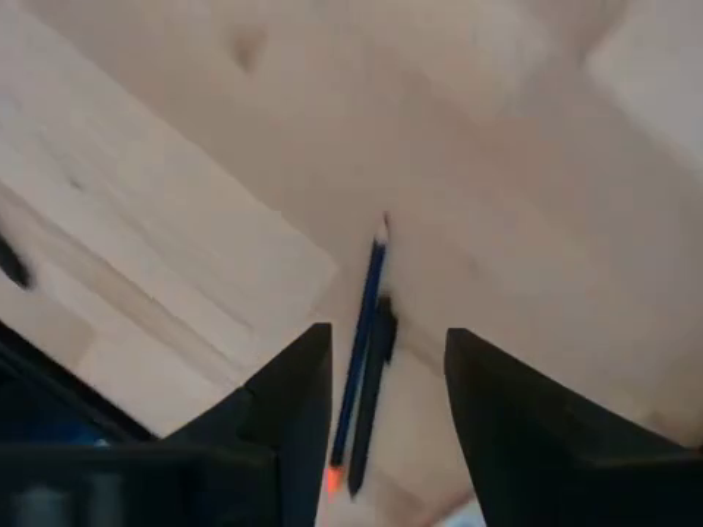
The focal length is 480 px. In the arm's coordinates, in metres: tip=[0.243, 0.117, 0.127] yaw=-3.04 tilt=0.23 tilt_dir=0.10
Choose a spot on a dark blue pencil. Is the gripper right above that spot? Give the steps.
Dark blue pencil: pixel (378, 248)
Going straight down, the gripper lands at: (436, 201)
Error right in the image ≈ -0.028 m
Error up in the image ≈ -0.025 m
Image right, in the arm's axes = (cos(yaw), sin(yaw)) = (cos(-3.04), sin(-3.04)) = (-0.995, -0.101)
Image up, in the arm's axes = (-sin(yaw), cos(yaw)) = (0.101, -0.995)
Move = error right × image right + error up × image up = -0.028 × (-0.995, -0.101) + (-0.025) × (0.101, -0.995) = (0.025, 0.028) m
Target = tip + move = (0.243, 0.117) + (0.025, 0.028) = (0.268, 0.145) m
Length of the move = √(0.025² + 0.028²) = 0.038 m
Lined up (within 0.02 m)? 0.038 ≥ 0.02, so no
